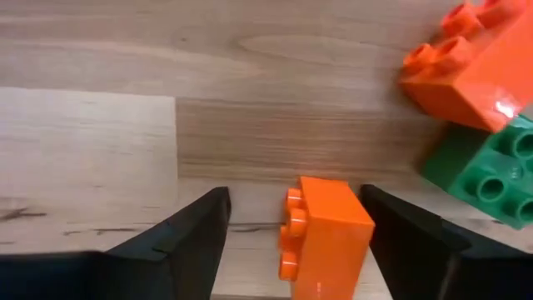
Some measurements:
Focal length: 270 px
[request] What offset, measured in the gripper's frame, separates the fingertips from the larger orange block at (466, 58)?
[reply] 3.9 cm to the right, then 5.4 cm up, then 2.4 cm back
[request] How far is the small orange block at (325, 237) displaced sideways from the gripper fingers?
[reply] 0.5 cm to the right
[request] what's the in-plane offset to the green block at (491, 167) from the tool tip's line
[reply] 6.0 cm to the right, then 2.1 cm up
